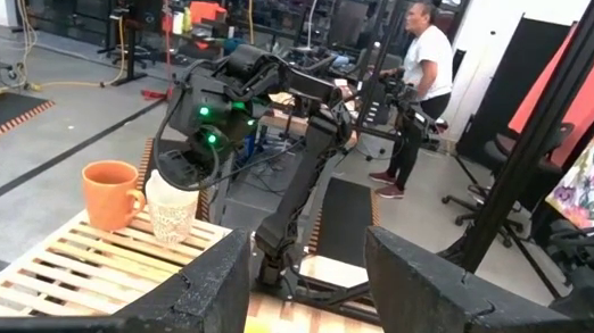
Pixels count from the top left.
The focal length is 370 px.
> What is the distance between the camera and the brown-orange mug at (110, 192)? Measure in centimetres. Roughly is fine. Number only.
61
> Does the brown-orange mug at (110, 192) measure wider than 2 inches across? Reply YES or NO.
YES
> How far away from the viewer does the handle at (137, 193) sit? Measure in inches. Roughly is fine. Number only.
25
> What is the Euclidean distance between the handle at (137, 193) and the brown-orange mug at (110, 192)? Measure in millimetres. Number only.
42
